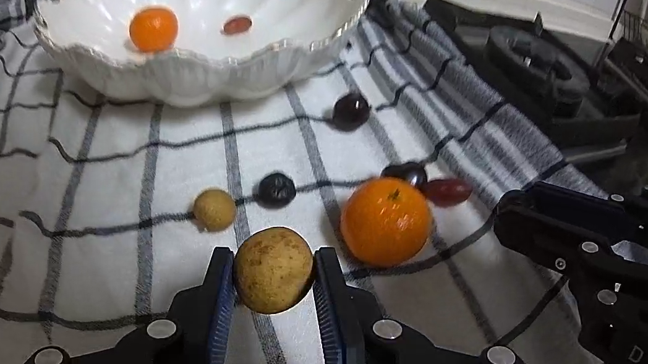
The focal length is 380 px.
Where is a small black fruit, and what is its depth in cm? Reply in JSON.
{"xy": [275, 188], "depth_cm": 21.2}
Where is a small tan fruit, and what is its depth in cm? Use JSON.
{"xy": [213, 209], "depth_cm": 19.2}
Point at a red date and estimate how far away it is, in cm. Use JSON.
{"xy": [238, 24], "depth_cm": 34.4}
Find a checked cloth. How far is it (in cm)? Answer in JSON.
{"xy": [31, 236], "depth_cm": 17.4}
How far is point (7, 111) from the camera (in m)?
0.264
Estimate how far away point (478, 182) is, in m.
0.219
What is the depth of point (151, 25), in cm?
29.9
